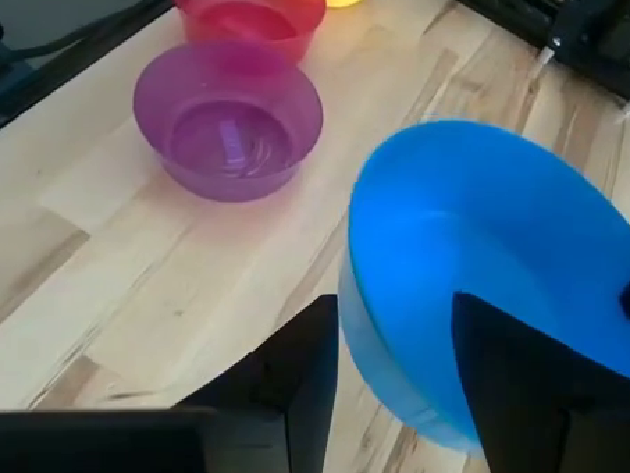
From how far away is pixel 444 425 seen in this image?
0.374 feet

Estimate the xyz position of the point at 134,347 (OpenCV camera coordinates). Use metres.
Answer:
(-0.101, 0.063, 0.267)

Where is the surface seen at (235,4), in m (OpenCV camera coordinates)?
(-0.069, -0.206, 0.407)

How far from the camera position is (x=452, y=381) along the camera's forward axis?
0.478 feet

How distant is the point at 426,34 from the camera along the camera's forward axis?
45.4 centimetres

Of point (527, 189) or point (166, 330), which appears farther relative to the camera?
point (166, 330)

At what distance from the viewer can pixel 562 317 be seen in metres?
0.167

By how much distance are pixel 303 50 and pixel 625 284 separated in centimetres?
29.3

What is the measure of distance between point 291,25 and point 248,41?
0.294 ft

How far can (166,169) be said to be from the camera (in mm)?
315

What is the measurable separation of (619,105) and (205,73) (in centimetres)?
43.2

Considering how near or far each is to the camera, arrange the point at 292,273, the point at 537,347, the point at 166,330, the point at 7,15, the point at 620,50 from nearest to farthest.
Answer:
the point at 537,347
the point at 166,330
the point at 292,273
the point at 7,15
the point at 620,50

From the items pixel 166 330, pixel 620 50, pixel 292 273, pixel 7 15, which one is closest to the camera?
pixel 166 330

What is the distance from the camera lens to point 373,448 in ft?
0.859

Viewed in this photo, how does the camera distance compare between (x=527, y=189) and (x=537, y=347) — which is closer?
(x=537, y=347)

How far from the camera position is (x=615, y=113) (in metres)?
0.454

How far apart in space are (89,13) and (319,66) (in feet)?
0.612

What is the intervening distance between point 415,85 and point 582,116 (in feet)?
0.607

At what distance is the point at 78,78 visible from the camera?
34.6cm

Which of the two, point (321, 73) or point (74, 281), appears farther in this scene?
point (321, 73)

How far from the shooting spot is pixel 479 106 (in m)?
0.417

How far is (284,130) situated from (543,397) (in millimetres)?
315

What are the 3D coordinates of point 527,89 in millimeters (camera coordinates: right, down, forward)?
(219, -151, 444)
